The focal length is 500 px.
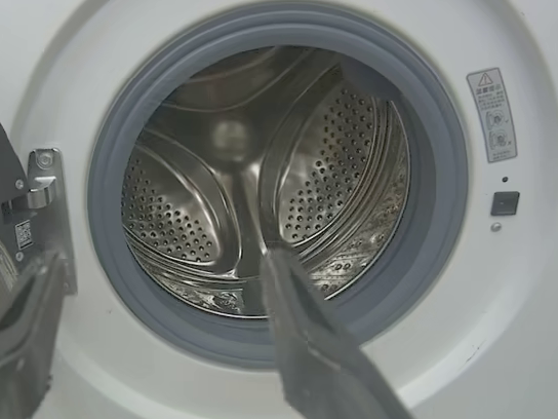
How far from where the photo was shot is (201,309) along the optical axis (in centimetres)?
52.9

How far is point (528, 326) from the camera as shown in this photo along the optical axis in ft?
1.74

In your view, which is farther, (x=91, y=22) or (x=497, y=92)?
(x=497, y=92)

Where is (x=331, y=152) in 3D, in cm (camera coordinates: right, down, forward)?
(7.8, -8.9, 84.5)

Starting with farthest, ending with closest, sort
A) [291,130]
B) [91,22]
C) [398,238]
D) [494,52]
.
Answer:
[291,130], [398,238], [494,52], [91,22]

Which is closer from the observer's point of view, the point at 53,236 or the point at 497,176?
the point at 53,236

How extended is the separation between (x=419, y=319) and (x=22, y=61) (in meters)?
0.43

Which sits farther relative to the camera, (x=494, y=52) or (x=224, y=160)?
(x=224, y=160)

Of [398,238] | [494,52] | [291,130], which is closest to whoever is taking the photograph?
[494,52]

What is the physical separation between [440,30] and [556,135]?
0.446 ft

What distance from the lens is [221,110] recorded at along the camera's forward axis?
0.80 m

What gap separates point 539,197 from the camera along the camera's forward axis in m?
0.50

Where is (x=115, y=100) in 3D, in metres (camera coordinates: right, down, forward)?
(-0.138, -0.093, 0.418)

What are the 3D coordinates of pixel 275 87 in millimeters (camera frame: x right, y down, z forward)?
(-9, -185, 801)

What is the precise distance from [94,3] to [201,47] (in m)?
0.09

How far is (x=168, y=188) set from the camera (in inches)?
32.19

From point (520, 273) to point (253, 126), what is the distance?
446mm

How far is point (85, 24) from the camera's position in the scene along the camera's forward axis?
391 mm

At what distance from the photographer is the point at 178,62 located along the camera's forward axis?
41.3 centimetres

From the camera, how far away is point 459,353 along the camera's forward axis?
539 millimetres

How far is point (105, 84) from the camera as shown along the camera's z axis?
410 millimetres

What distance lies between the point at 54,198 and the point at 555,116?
16.87 inches

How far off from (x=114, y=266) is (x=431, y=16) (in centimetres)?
34.1
